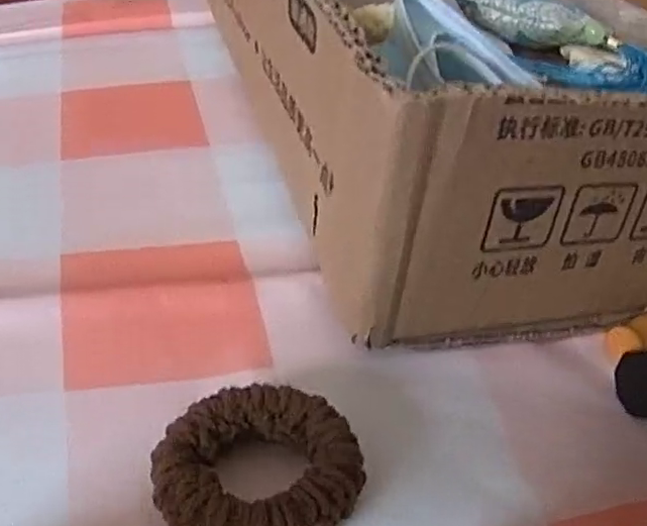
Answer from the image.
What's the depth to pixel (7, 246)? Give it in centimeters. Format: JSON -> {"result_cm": 22}
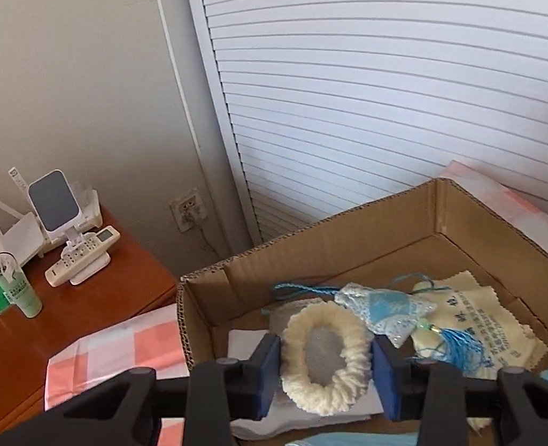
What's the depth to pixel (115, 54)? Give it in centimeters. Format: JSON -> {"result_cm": 73}
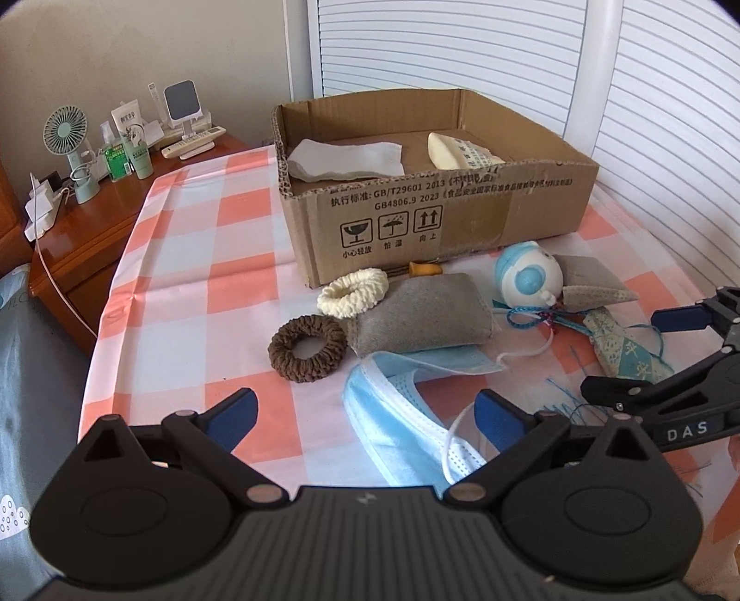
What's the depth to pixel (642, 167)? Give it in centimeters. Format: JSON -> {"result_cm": 32}
